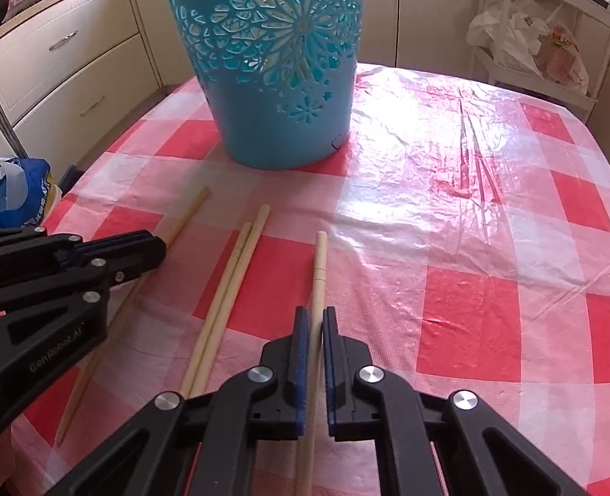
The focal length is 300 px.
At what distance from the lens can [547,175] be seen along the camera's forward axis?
6.82 inches

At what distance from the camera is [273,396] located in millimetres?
76

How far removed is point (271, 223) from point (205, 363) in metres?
0.086

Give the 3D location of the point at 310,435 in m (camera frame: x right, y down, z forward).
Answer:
(0.002, 0.075, 0.102)

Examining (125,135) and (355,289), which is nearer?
(355,289)

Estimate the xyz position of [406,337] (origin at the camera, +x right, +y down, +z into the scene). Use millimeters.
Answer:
(46, 41, 126)

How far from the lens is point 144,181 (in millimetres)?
208

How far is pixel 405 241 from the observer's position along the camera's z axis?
15.6 cm

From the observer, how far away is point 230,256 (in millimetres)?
159

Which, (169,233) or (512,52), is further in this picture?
(512,52)

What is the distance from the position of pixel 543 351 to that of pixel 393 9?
1.001 metres

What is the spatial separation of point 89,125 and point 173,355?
1.274 meters

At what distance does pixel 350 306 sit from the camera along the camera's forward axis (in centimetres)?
13.8

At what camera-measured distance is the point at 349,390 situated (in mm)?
78

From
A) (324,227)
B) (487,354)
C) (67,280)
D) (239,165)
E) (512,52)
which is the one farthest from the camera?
(512,52)

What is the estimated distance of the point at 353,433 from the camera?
6.8cm

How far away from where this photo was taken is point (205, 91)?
164mm

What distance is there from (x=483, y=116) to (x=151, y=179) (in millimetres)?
296

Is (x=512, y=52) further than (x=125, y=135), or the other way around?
(x=512, y=52)

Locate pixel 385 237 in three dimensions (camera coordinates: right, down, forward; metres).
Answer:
(0.044, -0.006, 0.159)

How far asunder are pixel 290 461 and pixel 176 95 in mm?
359

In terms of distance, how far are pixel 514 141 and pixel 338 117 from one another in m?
0.159

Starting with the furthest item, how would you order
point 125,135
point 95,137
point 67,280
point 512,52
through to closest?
point 95,137 > point 512,52 > point 125,135 > point 67,280
